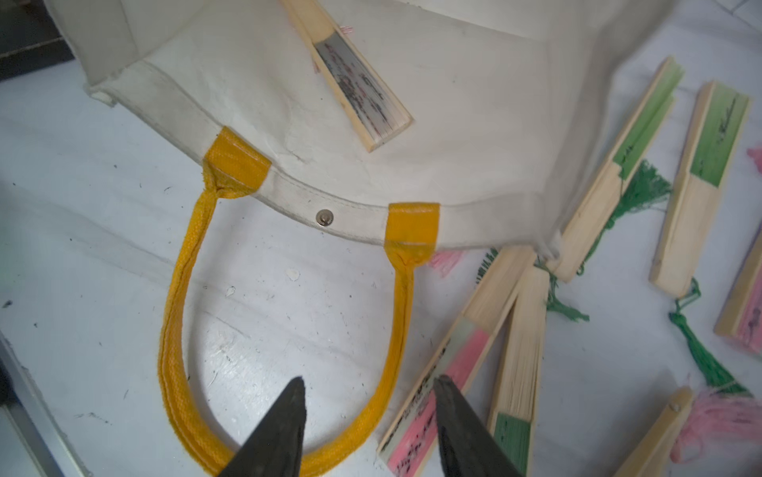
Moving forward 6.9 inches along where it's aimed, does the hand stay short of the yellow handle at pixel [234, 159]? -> no
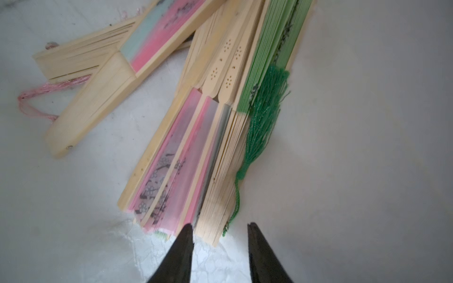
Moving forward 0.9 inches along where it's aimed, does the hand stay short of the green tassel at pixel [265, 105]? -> yes
